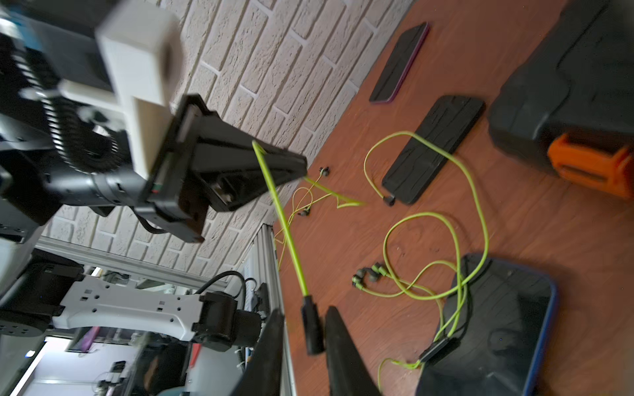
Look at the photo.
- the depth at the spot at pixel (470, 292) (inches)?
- 7.8 inches
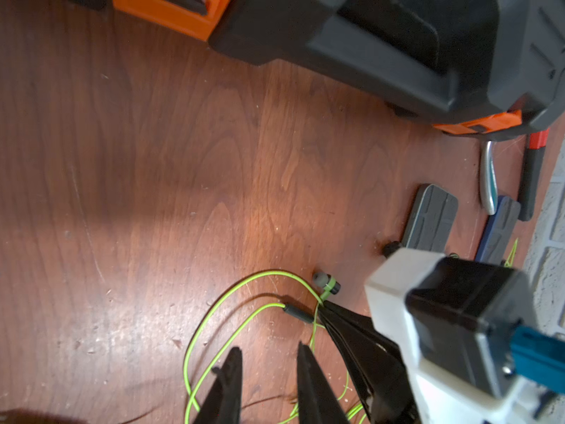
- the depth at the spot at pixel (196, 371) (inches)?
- 6.2 inches
